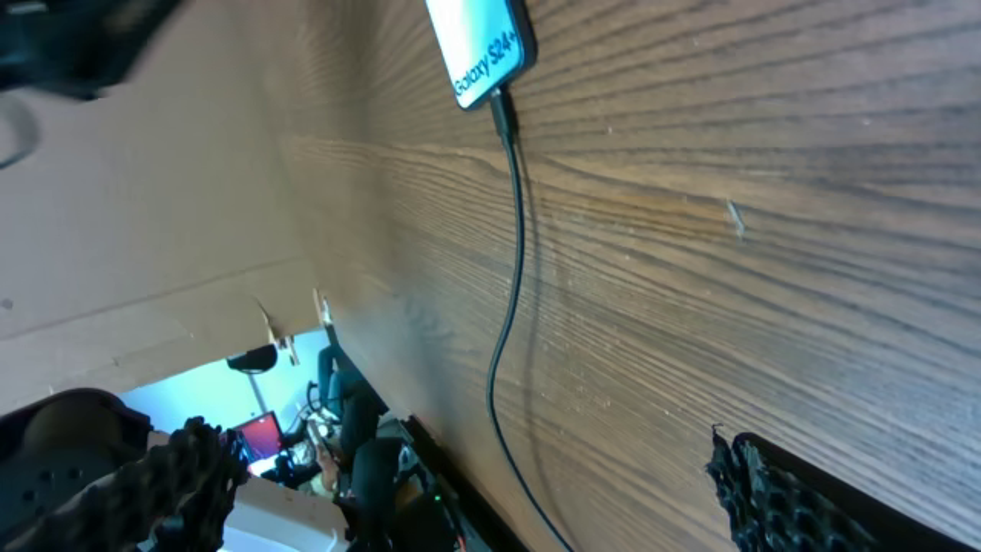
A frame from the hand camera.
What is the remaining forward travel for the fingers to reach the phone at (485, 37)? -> about 19.9 cm
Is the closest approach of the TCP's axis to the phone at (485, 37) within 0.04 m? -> no
